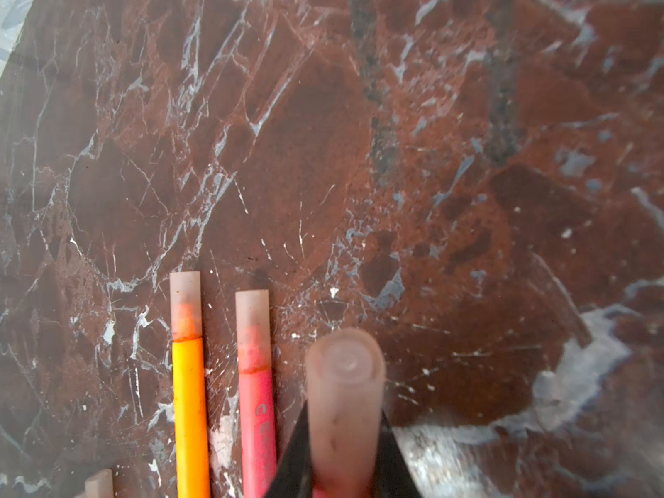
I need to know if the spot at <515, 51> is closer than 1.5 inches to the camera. no
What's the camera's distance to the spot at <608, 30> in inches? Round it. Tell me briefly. I'd say 3 inches.
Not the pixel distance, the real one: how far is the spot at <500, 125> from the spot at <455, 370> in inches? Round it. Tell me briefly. I'd say 3 inches.
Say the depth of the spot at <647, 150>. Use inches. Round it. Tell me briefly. The spot at <647, 150> sits about 3 inches away.
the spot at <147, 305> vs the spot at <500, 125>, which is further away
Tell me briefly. The spot at <147, 305>, by depth.
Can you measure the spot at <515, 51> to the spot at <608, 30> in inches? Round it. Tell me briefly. Just about 1 inch.
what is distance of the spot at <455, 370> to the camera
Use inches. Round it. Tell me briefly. I'd estimate 4 inches.
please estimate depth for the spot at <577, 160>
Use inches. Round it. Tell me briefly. Its depth is about 3 inches.
